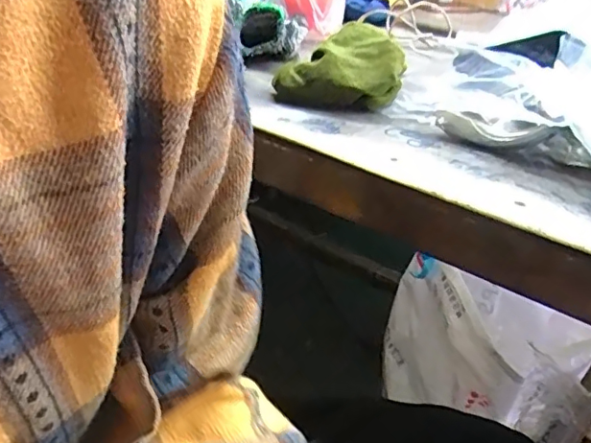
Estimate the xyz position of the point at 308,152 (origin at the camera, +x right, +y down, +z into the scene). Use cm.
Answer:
(1.1, -5.8, 45.5)

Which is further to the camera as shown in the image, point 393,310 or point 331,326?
point 331,326

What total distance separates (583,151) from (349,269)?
0.80 meters

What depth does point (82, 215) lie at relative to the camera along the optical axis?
0.723 feet

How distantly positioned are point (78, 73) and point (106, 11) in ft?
0.08

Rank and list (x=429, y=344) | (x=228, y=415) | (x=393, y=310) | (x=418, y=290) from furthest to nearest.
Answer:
1. (x=393, y=310)
2. (x=418, y=290)
3. (x=429, y=344)
4. (x=228, y=415)

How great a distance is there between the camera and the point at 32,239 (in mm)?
216

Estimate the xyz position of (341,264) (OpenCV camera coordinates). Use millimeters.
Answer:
(104, 98, 1240)

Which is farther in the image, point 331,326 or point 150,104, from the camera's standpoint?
point 331,326

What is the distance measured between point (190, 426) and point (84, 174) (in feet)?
0.70

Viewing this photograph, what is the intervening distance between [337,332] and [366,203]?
1168mm

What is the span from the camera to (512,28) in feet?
4.24

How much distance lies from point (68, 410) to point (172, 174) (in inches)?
5.38

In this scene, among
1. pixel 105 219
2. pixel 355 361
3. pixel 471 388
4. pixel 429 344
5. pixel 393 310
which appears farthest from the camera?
pixel 355 361

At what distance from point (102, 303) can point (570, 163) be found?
0.40 metres

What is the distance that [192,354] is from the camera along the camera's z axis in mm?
361

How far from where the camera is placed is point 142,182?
0.805 feet

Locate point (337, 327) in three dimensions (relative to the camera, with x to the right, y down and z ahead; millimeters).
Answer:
(120, 306, 1561)

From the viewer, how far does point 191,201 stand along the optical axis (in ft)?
0.89

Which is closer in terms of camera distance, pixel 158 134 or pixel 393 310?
pixel 158 134

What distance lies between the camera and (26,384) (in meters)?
0.25

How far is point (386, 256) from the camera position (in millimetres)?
1204

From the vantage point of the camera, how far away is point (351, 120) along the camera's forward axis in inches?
19.66
